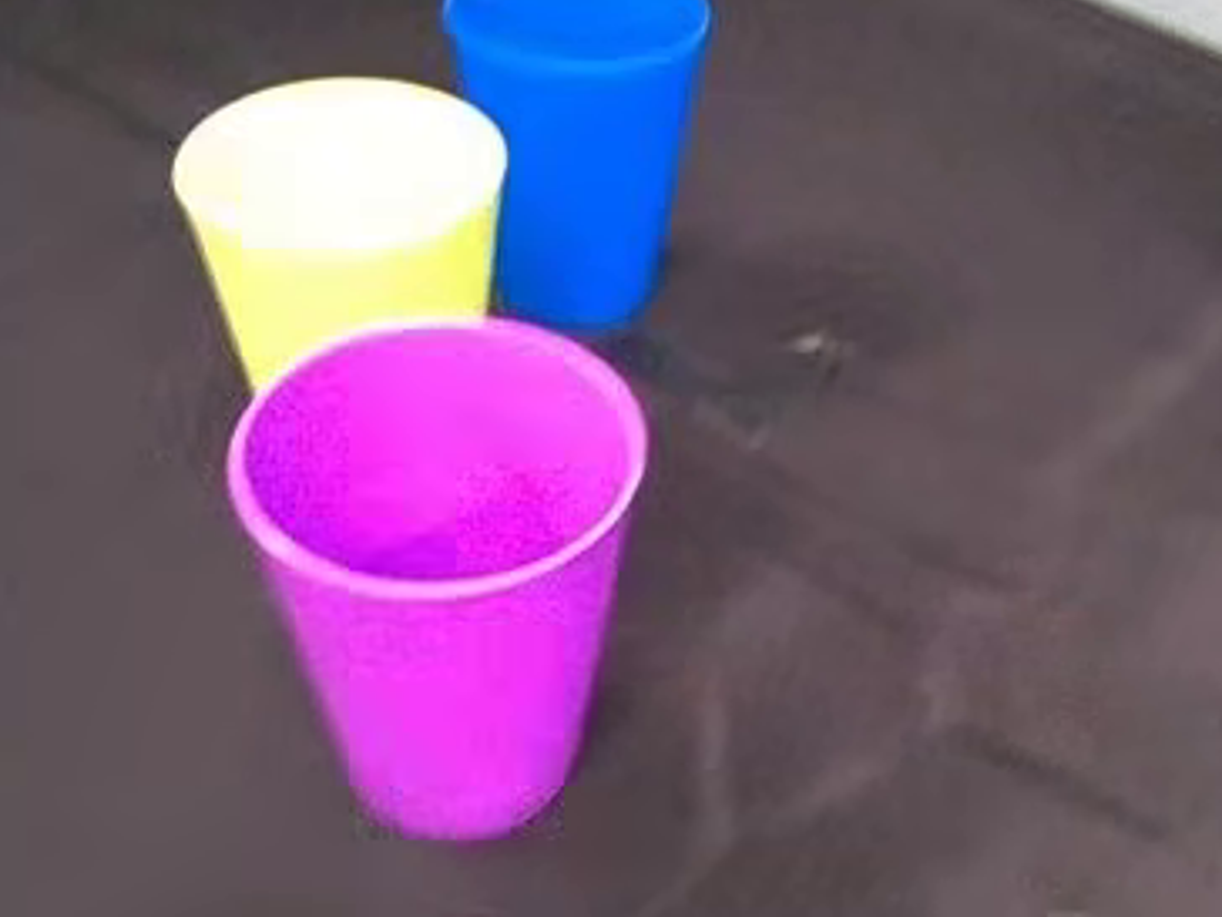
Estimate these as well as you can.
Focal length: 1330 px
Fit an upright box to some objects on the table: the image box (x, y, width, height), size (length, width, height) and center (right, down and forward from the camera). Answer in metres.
purple cup: [228, 319, 420, 521], [0.064, 0.062, 0.080], [-0.028, 0.028, 0.241] m

